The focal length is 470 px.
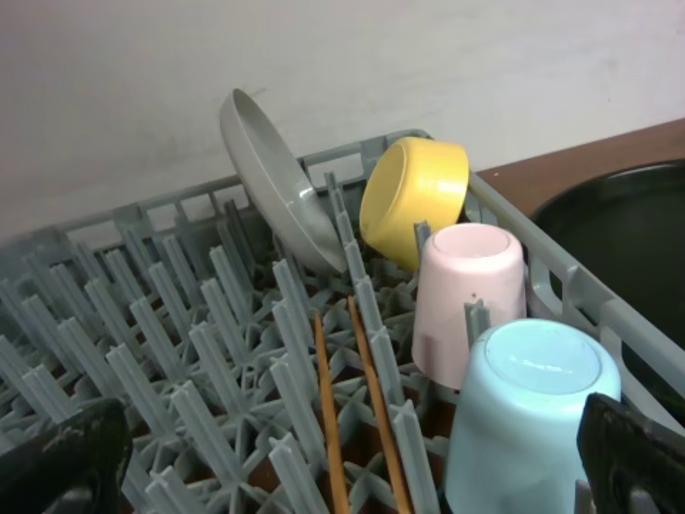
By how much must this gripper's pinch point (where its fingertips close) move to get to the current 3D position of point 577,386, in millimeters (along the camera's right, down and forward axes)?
(84, 13, 71)

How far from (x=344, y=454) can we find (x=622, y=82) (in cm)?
58.8

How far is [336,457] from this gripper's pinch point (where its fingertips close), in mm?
186

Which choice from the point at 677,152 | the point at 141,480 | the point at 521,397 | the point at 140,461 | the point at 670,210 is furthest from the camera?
the point at 677,152

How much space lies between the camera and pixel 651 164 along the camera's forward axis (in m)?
0.475

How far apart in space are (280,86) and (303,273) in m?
0.257

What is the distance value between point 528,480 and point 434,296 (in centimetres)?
11.8

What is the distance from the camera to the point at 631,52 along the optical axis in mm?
569

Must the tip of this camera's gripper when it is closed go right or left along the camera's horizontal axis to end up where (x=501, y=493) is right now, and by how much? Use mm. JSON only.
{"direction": "right", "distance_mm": 62}

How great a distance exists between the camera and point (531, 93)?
0.583 meters

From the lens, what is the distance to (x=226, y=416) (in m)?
0.323

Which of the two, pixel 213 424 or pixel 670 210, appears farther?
pixel 670 210

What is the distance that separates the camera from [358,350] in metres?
0.349

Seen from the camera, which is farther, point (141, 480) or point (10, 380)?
point (10, 380)

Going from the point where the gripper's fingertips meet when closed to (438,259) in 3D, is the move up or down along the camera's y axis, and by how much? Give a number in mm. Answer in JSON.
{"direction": "up", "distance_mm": 33}

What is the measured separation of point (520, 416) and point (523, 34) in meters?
0.526

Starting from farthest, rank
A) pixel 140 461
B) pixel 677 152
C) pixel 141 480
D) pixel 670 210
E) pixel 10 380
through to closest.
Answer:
1. pixel 677 152
2. pixel 670 210
3. pixel 10 380
4. pixel 140 461
5. pixel 141 480

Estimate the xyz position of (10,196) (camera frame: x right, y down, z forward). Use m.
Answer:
(-0.416, -0.076, 0.590)

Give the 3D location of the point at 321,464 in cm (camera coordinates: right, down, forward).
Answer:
(-1.2, 12.1, 27.0)

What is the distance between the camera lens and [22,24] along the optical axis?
506 mm

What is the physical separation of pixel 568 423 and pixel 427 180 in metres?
0.225

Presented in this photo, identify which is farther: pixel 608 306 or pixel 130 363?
pixel 130 363

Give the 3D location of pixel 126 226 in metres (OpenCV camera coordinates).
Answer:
(-0.237, -0.034, 0.515)

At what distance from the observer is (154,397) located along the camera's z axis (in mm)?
315

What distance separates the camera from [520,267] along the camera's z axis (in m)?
0.256

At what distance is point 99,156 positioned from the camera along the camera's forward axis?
576mm

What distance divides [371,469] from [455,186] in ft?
0.682
